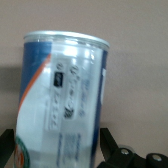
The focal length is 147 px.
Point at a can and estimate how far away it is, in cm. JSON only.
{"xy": [62, 99], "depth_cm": 10.1}
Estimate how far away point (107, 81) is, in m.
0.171
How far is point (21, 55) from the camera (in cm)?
16.7
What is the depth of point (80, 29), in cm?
16.7
